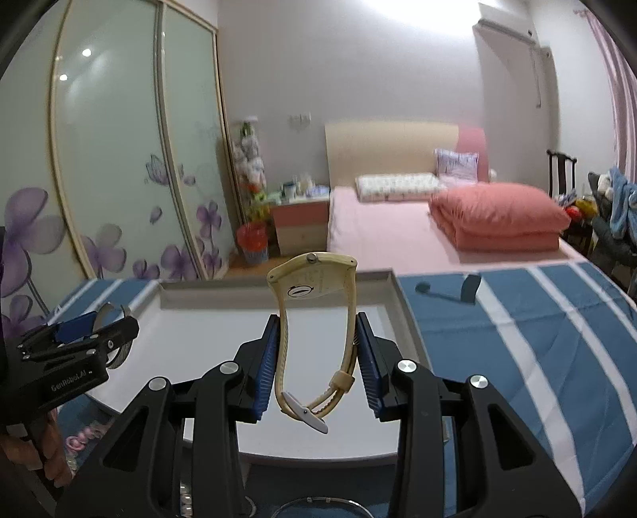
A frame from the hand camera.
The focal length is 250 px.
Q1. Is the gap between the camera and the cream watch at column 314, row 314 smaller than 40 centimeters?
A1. Yes.

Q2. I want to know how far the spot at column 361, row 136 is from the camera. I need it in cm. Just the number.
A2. 180.8

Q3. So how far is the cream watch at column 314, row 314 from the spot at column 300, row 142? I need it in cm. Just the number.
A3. 196.4

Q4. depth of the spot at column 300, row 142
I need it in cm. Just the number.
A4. 192.7

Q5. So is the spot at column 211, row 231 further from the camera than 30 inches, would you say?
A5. Yes.

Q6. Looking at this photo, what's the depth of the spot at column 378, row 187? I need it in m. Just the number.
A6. 1.618

